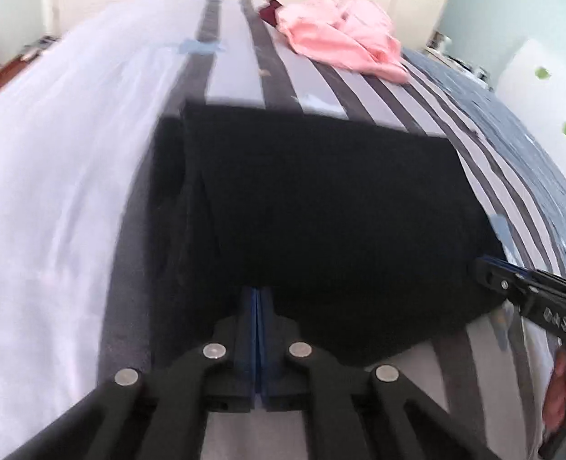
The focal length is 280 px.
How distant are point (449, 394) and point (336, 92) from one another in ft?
1.231

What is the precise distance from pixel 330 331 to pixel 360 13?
70.0cm

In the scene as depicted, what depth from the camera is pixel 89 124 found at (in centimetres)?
20.0

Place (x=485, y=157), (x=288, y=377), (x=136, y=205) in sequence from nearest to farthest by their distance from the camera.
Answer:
(x=288, y=377) → (x=136, y=205) → (x=485, y=157)

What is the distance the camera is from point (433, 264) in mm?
187

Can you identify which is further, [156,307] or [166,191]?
[166,191]

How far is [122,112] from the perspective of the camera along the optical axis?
0.220 meters

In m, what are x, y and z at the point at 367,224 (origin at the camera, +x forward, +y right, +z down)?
(0.182, 0.056, -0.003)

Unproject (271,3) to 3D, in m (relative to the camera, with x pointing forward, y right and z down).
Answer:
(0.538, -0.010, -0.568)

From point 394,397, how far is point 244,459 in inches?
3.54

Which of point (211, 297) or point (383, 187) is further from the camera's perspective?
point (383, 187)

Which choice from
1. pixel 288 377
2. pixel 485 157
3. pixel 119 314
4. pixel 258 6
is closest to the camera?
pixel 288 377

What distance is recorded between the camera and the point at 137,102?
0.768 ft

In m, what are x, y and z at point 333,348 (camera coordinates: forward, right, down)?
(0.141, 0.029, 0.064)

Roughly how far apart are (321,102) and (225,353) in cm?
31.7

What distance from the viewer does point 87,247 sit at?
0.137 metres

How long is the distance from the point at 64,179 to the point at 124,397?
18.1cm

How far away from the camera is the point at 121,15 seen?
44.7 cm

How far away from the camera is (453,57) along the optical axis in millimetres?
1373

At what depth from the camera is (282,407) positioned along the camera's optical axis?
2.64 inches

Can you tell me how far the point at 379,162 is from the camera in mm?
222

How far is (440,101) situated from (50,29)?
2.740 meters

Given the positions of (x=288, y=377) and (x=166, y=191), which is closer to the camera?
(x=288, y=377)
